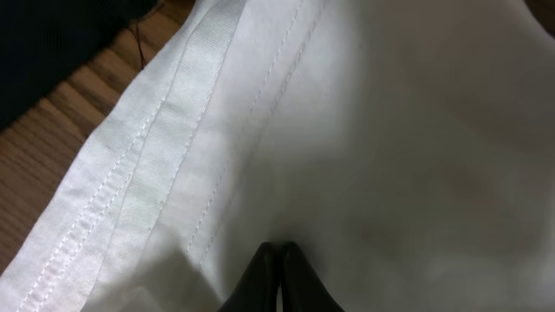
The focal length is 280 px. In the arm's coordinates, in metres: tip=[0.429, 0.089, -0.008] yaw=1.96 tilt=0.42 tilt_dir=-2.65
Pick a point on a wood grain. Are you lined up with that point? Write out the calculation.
Wood grain: at (43, 139)
Going straight down, the gripper lands at: (276, 254)
Offset right in the image: about -0.084 m
Offset up in the image: about 0.039 m
Image right, in the arm's axes = (cos(yaw), sin(yaw)) = (cos(1.96), sin(1.96)) = (-0.379, 0.925)
Image up, in the arm's axes = (-sin(yaw), cos(yaw)) = (-0.925, -0.379)
Move = offset right * image right + offset up * image up = -0.084 * (-0.379, 0.925) + 0.039 * (-0.925, -0.379) = (-0.004, -0.092) m
New position = tip + move = (0.429, 0.089) + (-0.004, -0.092) = (0.425, -0.003) m
Distance to move = sqrt((-0.004)^2 + (-0.092)^2) = 0.092 m
Lined up (within 0.02 m)? 0.092 >= 0.02, so no
